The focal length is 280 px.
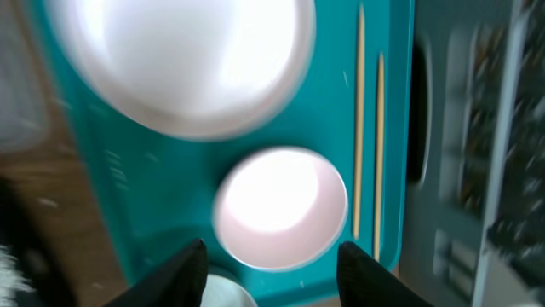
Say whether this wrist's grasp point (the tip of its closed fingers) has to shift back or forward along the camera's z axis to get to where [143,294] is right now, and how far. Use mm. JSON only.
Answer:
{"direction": "back", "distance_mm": 37}

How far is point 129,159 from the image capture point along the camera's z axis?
9.78 inches

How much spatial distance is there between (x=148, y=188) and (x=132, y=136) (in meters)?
0.051

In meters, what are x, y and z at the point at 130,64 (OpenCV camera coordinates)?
(-0.115, -0.072, 0.221)

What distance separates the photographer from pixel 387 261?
0.338 metres

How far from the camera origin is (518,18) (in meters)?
0.173

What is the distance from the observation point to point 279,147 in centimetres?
27.3

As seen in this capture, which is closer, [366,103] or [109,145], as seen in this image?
[109,145]

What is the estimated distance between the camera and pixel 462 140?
0.779 ft

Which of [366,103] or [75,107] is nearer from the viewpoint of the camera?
[75,107]

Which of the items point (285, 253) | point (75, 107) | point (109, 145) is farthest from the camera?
point (285, 253)

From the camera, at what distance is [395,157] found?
29.5cm

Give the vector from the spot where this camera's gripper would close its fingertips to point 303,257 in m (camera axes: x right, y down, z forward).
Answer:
(0.030, 0.065, 0.170)

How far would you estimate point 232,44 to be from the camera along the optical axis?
0.232 meters

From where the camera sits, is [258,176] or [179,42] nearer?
[179,42]

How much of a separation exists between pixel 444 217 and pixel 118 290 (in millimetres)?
343

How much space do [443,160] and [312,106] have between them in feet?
0.432

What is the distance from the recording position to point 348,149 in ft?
0.948

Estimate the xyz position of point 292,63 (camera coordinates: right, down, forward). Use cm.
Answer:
(1.7, -7.9, 24.0)

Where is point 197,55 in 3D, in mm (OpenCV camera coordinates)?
(-63, -82, 230)

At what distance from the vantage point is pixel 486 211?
225mm

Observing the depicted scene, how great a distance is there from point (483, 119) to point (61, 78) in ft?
1.079

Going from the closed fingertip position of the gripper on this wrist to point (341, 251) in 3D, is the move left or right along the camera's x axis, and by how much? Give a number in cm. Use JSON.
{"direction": "right", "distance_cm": 2.4}

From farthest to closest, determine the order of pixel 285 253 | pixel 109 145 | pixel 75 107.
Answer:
pixel 285 253
pixel 109 145
pixel 75 107

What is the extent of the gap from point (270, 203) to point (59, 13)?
0.230 metres

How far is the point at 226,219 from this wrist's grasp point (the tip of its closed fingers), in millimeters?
172

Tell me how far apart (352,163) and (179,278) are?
252mm
